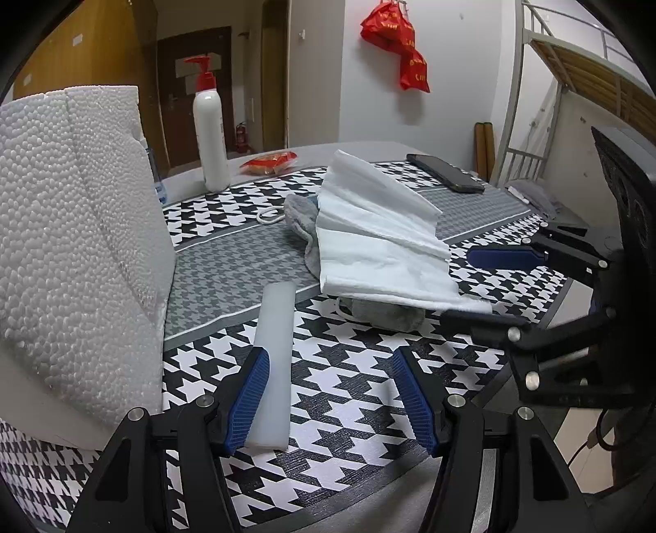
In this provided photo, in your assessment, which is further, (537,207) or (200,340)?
(537,207)

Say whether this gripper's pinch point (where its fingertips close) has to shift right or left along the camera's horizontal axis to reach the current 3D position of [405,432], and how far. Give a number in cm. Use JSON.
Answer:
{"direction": "right", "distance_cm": 3.9}

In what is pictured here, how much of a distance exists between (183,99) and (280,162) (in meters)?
3.58

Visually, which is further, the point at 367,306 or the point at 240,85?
the point at 240,85

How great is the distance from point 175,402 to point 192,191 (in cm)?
31.2

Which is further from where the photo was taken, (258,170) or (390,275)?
(258,170)

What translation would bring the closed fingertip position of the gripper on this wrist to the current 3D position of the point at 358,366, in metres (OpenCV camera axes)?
(0.017, 0.012, 0.008)

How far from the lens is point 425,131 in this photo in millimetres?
1429

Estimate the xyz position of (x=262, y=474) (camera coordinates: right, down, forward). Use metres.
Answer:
(-0.032, 0.090, 0.092)

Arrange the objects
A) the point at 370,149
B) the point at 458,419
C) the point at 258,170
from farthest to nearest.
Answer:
1. the point at 370,149
2. the point at 258,170
3. the point at 458,419

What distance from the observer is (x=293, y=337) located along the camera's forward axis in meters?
0.15

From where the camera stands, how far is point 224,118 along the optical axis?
2.79 metres

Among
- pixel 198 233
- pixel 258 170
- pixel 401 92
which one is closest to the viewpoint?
pixel 198 233

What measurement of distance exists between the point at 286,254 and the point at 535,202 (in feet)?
5.11

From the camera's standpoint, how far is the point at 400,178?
0.36 metres

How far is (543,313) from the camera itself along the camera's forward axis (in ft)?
0.55

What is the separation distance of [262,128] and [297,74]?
1169 millimetres

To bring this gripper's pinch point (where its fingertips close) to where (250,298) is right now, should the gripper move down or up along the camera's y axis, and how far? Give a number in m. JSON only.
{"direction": "up", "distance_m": 0.026}

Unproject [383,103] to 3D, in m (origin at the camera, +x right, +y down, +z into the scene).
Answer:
(0.314, -1.064, 1.174)

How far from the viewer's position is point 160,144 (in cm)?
234.8

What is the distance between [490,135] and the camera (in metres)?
1.61

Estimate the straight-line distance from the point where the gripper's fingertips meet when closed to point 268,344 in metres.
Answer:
0.03

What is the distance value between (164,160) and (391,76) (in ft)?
9.68

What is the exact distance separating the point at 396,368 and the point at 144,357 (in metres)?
0.13

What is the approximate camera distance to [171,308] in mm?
163

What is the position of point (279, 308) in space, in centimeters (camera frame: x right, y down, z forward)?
(-3.1, 1.4, 15.2)

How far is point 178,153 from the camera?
2.78 metres
